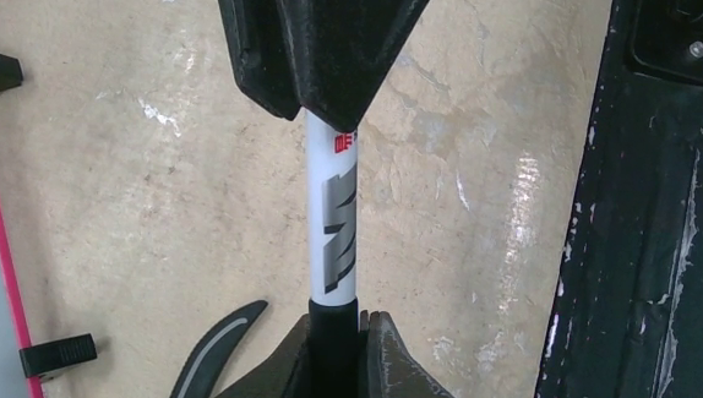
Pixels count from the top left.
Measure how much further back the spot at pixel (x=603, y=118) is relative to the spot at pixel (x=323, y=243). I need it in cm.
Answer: Roughly 19 cm.
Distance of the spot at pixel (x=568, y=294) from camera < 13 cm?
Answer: no
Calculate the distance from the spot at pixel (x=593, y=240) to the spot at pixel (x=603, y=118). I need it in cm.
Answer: It comes to 7 cm.
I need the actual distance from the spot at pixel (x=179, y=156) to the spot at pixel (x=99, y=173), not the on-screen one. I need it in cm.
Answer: Close to 4 cm.
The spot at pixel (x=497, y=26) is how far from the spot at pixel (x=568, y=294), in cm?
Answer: They're about 16 cm apart.
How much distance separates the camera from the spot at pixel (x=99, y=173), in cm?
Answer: The depth is 28 cm.
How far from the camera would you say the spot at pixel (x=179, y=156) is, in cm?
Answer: Looks like 29 cm.
